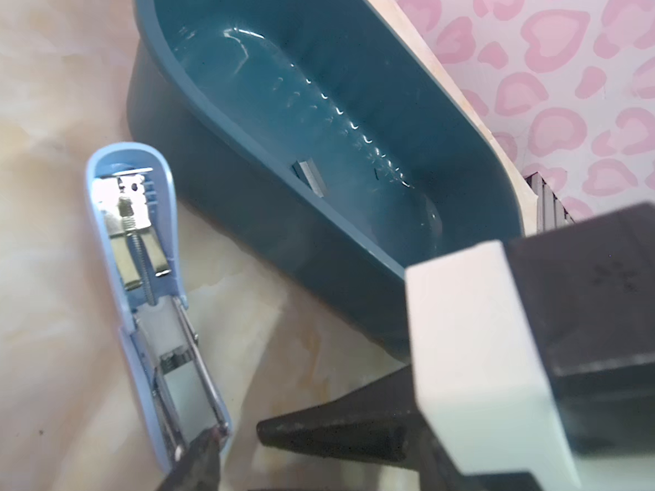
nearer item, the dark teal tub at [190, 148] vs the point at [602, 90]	the dark teal tub at [190, 148]
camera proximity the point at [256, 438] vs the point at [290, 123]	the point at [256, 438]
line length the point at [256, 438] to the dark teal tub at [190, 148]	114 mm
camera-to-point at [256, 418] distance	161 mm
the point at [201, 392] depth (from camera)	136 mm
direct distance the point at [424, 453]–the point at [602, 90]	573 mm
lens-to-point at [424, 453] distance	91 mm
